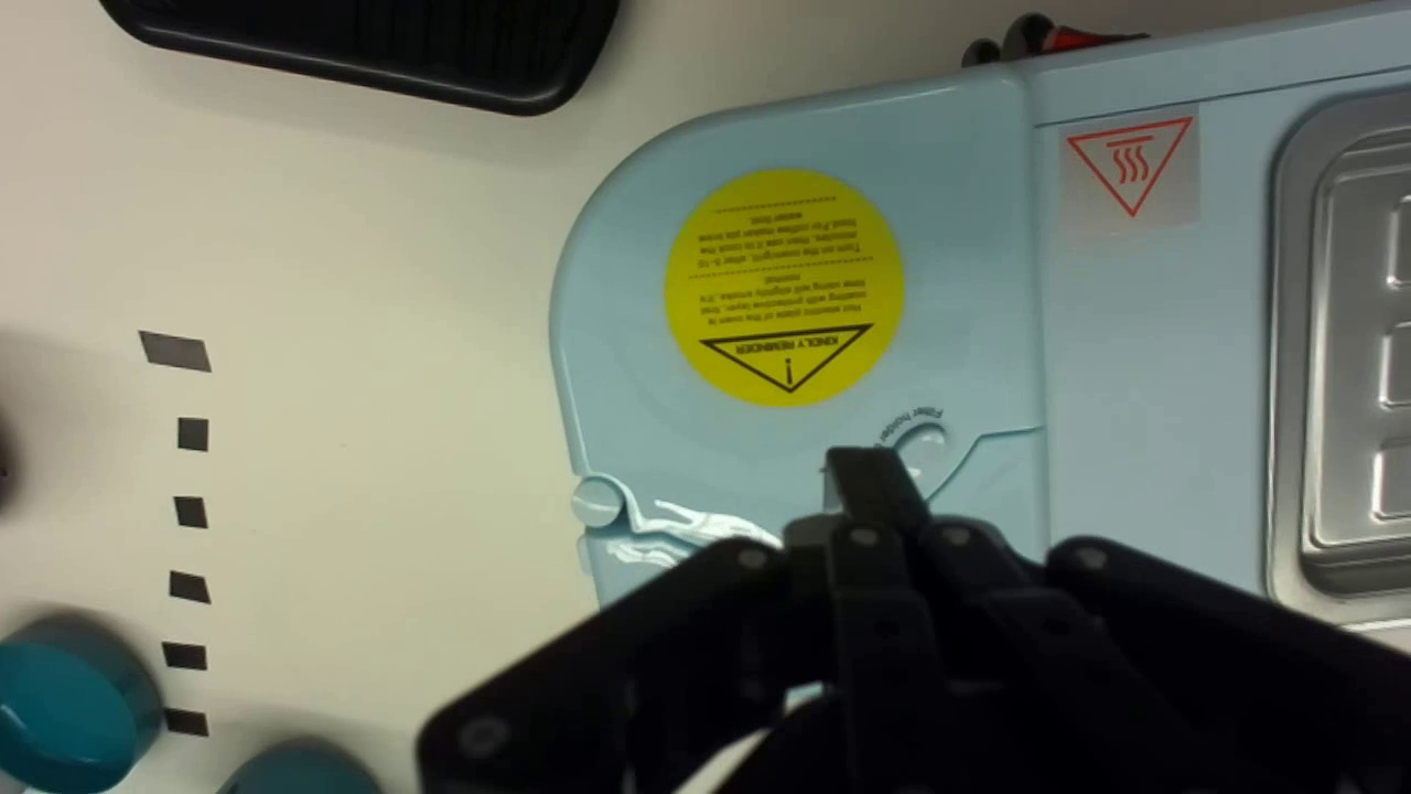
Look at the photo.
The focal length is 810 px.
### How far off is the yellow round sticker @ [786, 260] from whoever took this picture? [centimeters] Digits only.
21.6

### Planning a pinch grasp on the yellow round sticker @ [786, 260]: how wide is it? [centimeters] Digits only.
6.4

